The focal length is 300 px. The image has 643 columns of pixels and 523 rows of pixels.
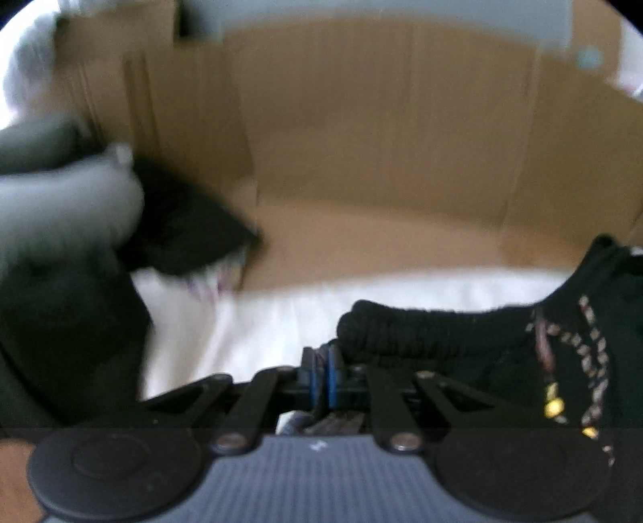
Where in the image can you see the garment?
(582, 322)

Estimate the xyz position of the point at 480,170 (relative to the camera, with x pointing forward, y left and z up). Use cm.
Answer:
(26.9, -17.3, 11.7)

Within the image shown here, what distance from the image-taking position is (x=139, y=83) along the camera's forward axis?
232 mm

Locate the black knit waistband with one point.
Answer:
(425, 334)

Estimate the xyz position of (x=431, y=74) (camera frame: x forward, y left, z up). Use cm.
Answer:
(21.1, -10.4, 19.1)

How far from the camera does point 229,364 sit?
192 millimetres

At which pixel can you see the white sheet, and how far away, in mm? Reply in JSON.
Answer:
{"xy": [281, 317], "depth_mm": 219}

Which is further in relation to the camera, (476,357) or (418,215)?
(418,215)

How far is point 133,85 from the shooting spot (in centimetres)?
23.1

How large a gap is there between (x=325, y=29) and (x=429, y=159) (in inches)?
6.70

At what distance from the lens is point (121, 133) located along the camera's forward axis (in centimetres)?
27.7

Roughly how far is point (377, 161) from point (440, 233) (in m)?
0.104

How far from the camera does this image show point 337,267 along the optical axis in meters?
0.279

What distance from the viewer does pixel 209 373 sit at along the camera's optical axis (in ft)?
0.607

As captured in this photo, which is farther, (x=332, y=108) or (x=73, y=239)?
(x=332, y=108)

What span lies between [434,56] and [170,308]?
12.23 inches

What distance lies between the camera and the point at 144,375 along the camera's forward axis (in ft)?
0.530

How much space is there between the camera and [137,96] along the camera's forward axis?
244 millimetres

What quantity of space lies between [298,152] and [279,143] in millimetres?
24

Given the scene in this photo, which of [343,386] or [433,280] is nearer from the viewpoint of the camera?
[343,386]
